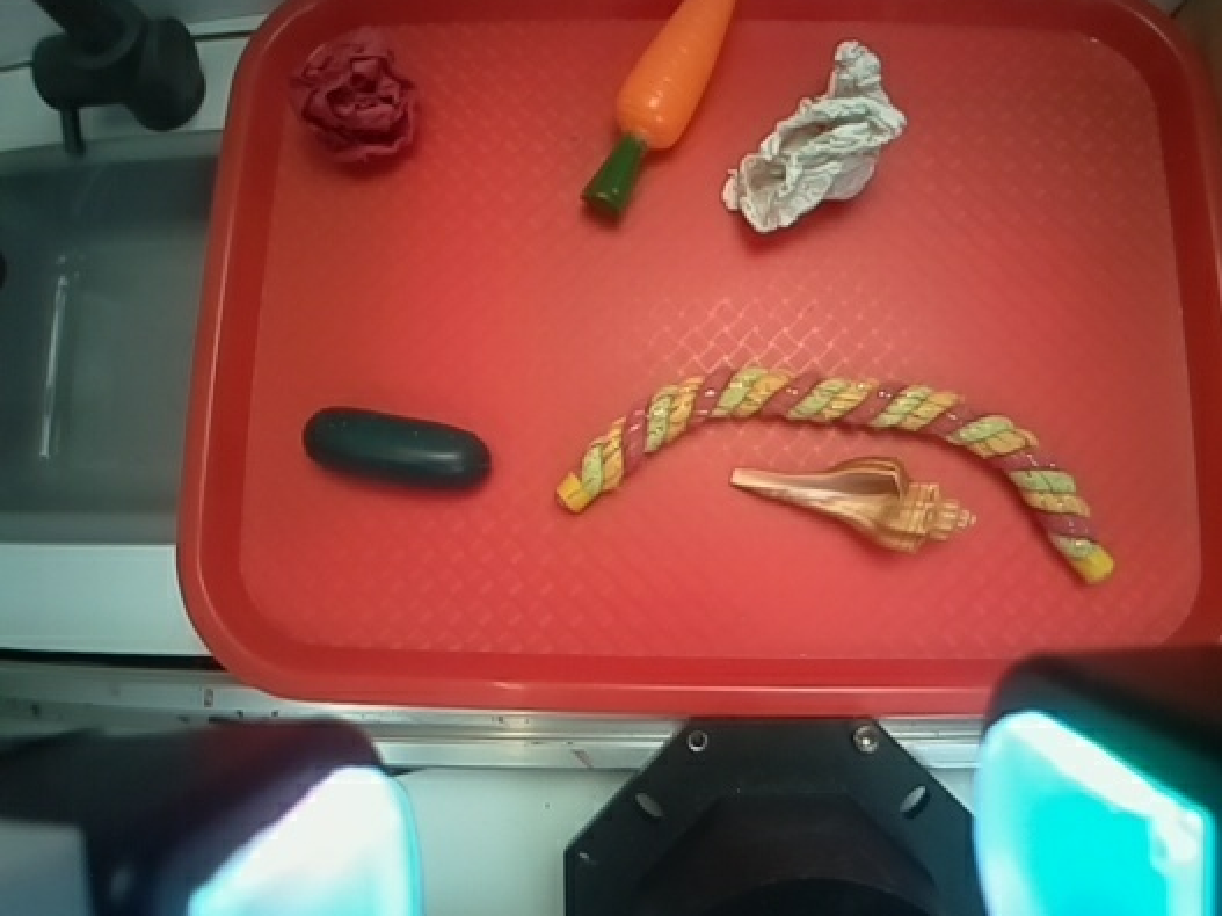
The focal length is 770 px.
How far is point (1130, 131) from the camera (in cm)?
28.7
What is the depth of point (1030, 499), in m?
0.262
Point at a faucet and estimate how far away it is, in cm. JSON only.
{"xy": [93, 42], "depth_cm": 24.2}
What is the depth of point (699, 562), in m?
0.265
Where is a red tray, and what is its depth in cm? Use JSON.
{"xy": [722, 669], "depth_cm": 25.7}
